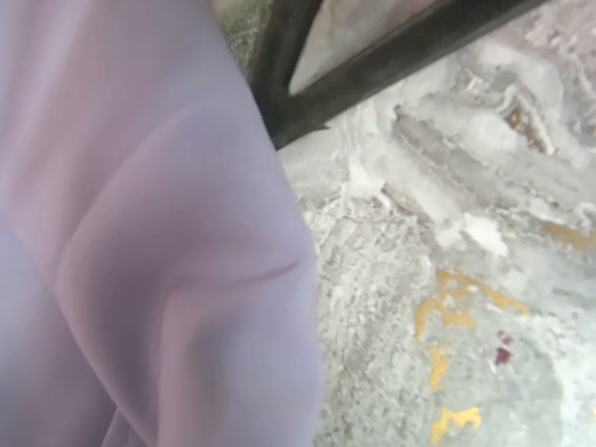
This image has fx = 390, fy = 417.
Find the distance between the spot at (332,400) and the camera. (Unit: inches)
The distance between the lens and the spot at (332,400) is 4.1 inches.

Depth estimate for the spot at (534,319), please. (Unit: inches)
Along the camera's viewing axis, the spot at (534,319) is 4.1 inches out.

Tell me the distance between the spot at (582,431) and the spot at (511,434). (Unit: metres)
The 3D distance between the spot at (582,431) and the spot at (511,434) comes to 0.013 metres.

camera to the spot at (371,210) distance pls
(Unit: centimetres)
The camera sees the spot at (371,210) at a depth of 11.5 centimetres.

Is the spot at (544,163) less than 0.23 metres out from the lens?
yes

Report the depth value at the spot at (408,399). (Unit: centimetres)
Looking through the camera, the spot at (408,399) is about 10.2 centimetres away.

